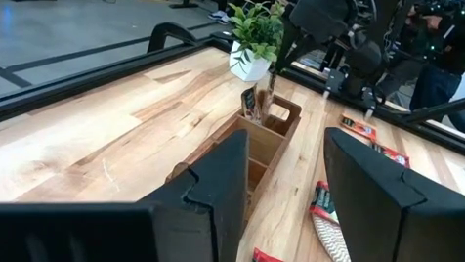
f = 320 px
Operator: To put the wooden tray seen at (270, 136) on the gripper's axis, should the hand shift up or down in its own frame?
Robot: down
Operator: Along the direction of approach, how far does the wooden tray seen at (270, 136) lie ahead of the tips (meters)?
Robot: 0.260
